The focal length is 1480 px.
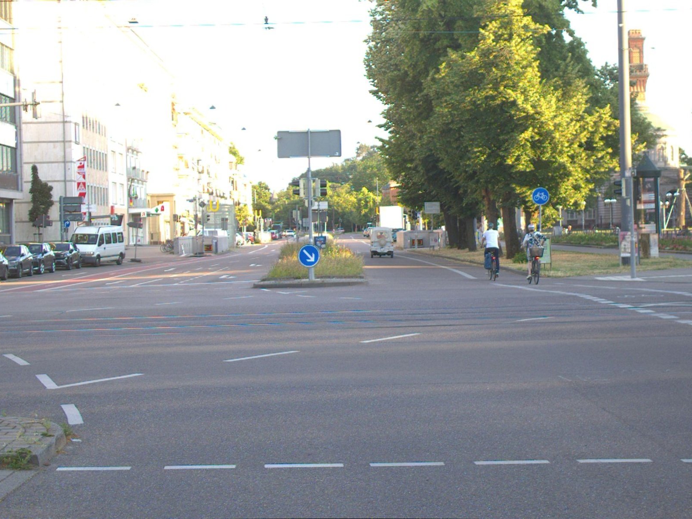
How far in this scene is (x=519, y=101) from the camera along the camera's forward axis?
60017mm

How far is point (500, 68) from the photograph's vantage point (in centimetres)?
5945

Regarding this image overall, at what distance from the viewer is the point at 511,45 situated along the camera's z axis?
196 feet

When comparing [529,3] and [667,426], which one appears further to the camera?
[529,3]

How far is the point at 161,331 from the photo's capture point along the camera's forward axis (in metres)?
22.9

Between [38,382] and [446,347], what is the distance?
5.69 m

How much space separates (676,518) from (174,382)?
8.07 metres

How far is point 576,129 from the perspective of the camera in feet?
186

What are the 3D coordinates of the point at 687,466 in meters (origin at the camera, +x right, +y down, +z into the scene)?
(2.31, 1.39, 10.02)

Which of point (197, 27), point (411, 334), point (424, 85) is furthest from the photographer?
point (424, 85)

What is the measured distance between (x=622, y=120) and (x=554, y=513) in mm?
54256

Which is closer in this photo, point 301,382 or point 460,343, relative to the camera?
point 301,382

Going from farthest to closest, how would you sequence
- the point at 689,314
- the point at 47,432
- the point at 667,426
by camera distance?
1. the point at 689,314
2. the point at 667,426
3. the point at 47,432

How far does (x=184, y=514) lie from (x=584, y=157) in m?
52.7

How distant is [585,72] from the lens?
198 feet

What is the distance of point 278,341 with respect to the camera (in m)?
20.4

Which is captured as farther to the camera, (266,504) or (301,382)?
(301,382)

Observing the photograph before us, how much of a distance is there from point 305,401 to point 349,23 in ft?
45.5

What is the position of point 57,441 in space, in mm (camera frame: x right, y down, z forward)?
(-2063, 1295, 10595)

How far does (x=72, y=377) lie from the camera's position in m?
16.0

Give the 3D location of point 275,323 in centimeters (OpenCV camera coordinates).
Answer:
(-116, 104, 2422)

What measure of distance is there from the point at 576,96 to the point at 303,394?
47836 millimetres

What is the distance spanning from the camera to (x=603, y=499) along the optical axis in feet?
28.8
